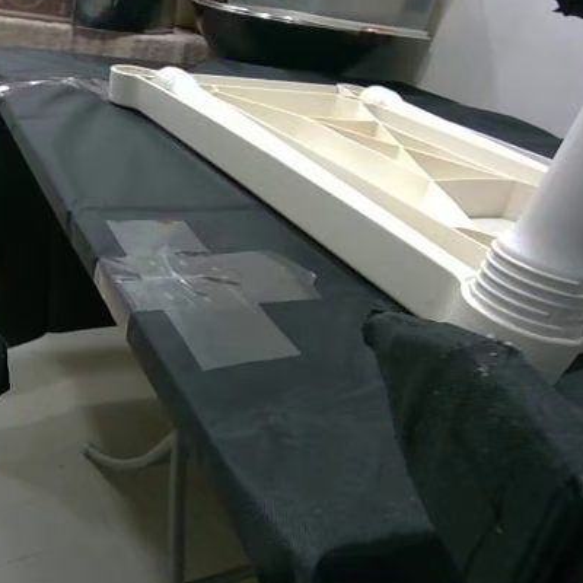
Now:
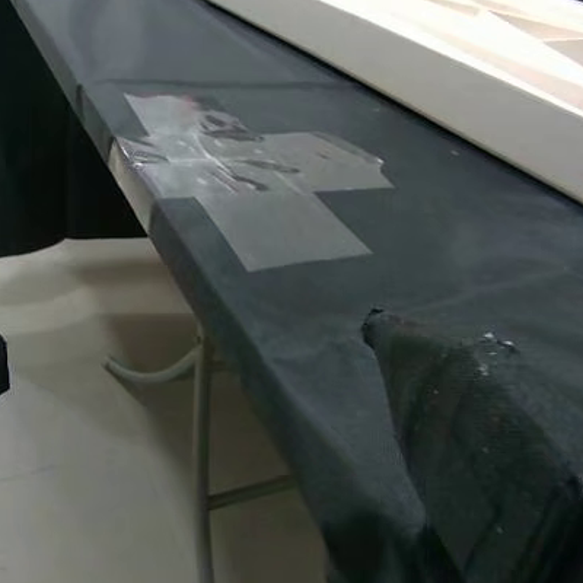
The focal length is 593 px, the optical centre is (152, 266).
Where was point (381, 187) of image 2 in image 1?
[312, 298]
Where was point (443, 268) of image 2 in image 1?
[355, 366]
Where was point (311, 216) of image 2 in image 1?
[254, 324]
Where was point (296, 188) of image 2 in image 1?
[244, 300]
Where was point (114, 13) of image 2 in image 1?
[97, 143]
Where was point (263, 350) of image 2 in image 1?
[211, 432]
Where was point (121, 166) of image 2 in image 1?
[104, 283]
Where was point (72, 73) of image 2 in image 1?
[62, 200]
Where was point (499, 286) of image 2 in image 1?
hidden
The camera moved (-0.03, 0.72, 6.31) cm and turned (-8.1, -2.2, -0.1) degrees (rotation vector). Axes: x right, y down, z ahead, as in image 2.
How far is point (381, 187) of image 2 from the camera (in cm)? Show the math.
In image 1: (312, 298)
Lens distortion: small
With the camera's turn undone = (312, 298) rotated by (8.1, 2.2, 0.1) degrees = (337, 214)
Parallax in x = 337 − 381 = -44 px
Pixels from centre = 337 − 152 = 185 px
Depth = (focal length × move right − pixels from centre × move ahead) ÷ parallax = (593 × (-0.03) − 185 × 6.31) ÷ (-44) = (-17.79 − 1167.35) ÷ (-44) = -1185.14 ÷ (-44) = 26.9 cm
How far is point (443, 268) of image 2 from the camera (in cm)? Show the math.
In image 1: (355, 366)
Lens distortion: small
With the camera's turn undone = (355, 366) rotated by (8.1, 2.2, 0.1) degrees = (378, 282)
Parallax in x = 378 − 443 = -65 px
Pixels from centre = 378 − 152 = 226 px
Depth = (focal length × move right − pixels from centre × move ahead) ÷ parallax = (593 × (-0.03) − 226 × 6.31) ÷ (-65) = (-17.79 − 1426.06) ÷ (-65) = -1443.85 ÷ (-65) = 22.2 cm
